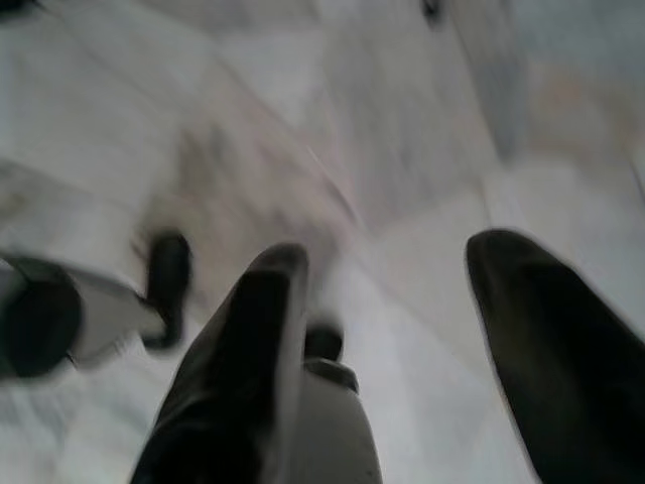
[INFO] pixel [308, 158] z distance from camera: 63.0 cm.
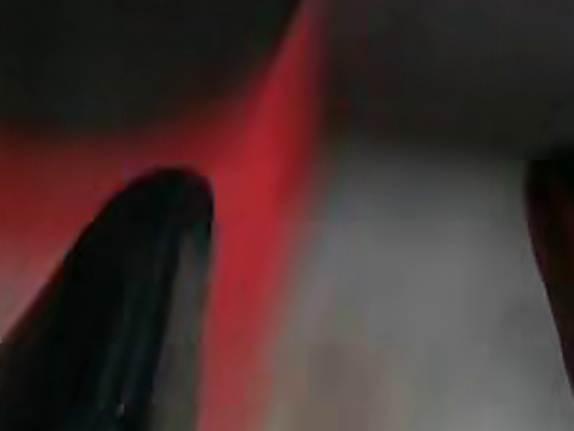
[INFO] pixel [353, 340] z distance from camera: 82.7 cm.
